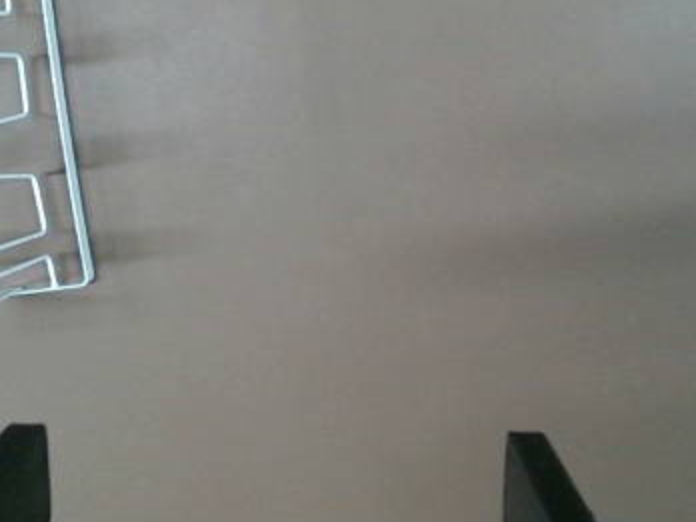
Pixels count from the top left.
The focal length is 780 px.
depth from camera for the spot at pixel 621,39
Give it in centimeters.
It's roughly 52.2 cm from the lens.
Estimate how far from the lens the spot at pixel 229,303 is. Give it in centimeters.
Looks like 57.0 cm.
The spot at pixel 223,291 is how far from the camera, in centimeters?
Looks like 56.8 cm.
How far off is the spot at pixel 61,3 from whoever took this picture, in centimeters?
The camera is 52.5 cm from the spot at pixel 61,3.
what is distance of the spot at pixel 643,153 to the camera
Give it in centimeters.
I'd say 53.9 cm.
